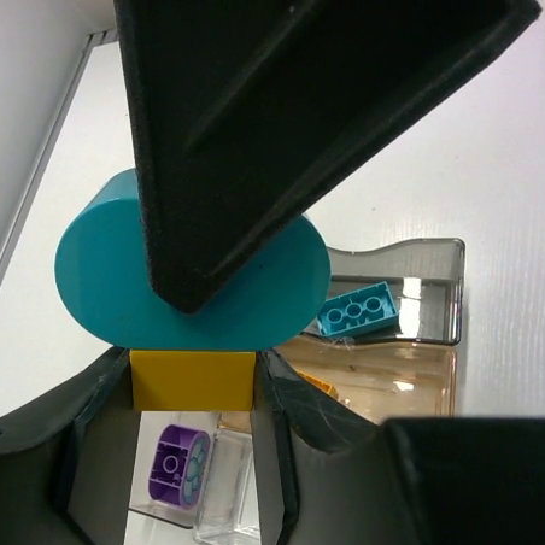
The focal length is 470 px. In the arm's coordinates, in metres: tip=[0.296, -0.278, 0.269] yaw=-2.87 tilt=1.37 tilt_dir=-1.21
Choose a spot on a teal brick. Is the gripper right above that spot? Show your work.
Teal brick: at (101, 285)
Where the gripper would land: (194, 347)
Error right in the picture: about 0.002 m
Error up in the picture: about -0.003 m
Picture right, in the arm's axes = (cos(yaw), sin(yaw)) = (cos(-2.87), sin(-2.87)) = (-0.963, -0.268)
Picture up, in the arm's axes = (-sin(yaw), cos(yaw)) = (0.268, -0.963)
Move = error right * picture right + error up * picture up = 0.002 * (-0.963, -0.268) + (-0.003) * (0.268, -0.963) = (-0.003, 0.002) m
Goal = tip + move = (0.296, -0.278) + (-0.003, 0.002) = (0.293, -0.276) m
Length of the move = sqrt((-0.003)^2 + 0.002^2) = 0.004 m
Lined up (within 0.02 m)? 0.004 < 0.02, so yes
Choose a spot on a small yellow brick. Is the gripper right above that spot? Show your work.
Small yellow brick: at (193, 378)
Where the gripper would land: (194, 347)
Error right in the picture: about 0.010 m
Error up in the picture: about -0.016 m
Picture right, in the arm's axes = (cos(yaw), sin(yaw)) = (cos(-2.87), sin(-2.87)) = (-0.963, -0.268)
Picture up, in the arm's axes = (-sin(yaw), cos(yaw)) = (0.268, -0.963)
Move = error right * picture right + error up * picture up = 0.010 * (-0.963, -0.268) + (-0.016) * (0.268, -0.963) = (-0.014, 0.013) m
Goal = tip + move = (0.296, -0.278) + (-0.014, 0.013) = (0.282, -0.265) m
Length of the move = sqrt((-0.014)^2 + 0.013^2) = 0.019 m
Lined up (within 0.02 m)? 0.019 < 0.02, so yes
